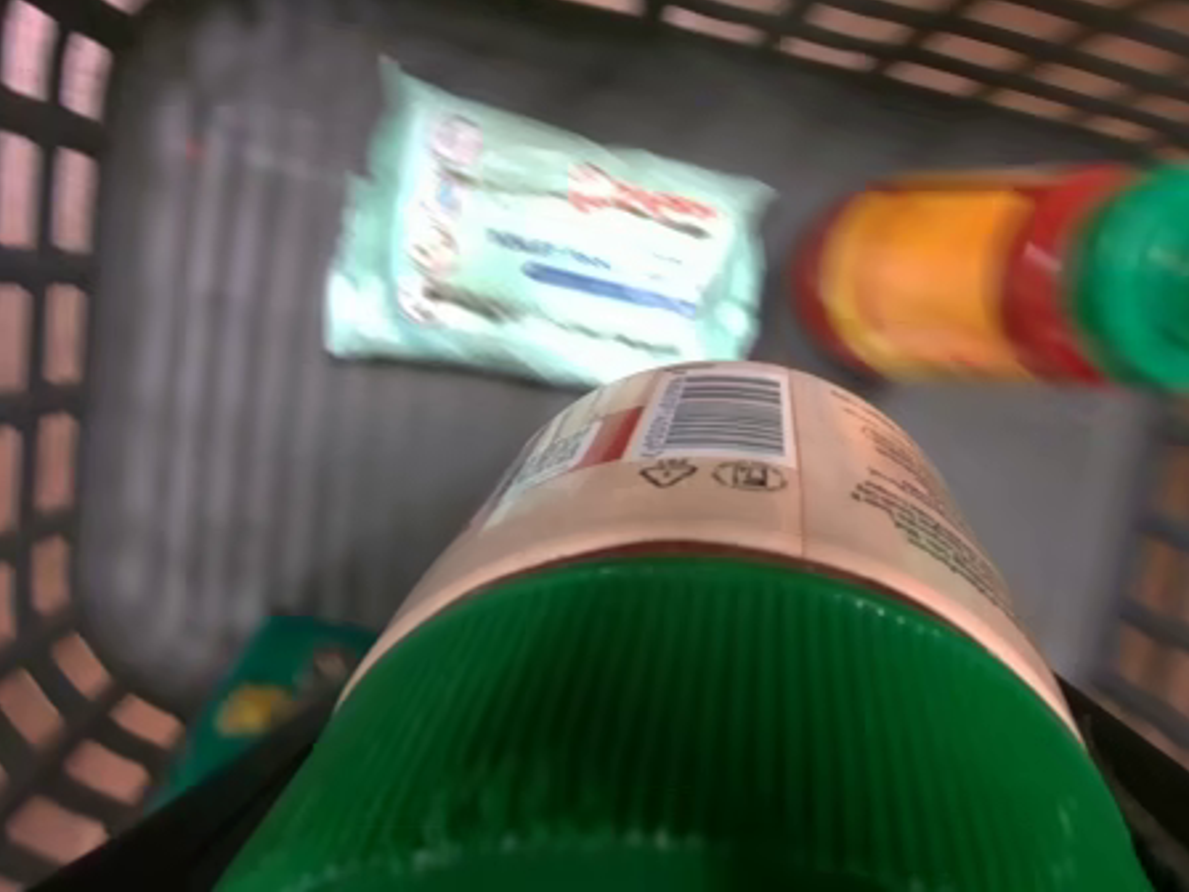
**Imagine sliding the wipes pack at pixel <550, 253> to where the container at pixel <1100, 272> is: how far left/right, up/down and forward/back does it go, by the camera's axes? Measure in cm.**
right: 11.2, down: 2.1, back: 9.5

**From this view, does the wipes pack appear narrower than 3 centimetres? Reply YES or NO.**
NO.

